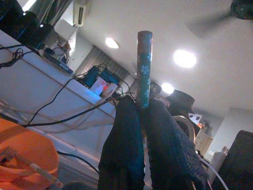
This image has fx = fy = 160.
[request] Estimate the actual length of the chopstick at 144,67. (in m)
[reply] approximately 0.041 metres
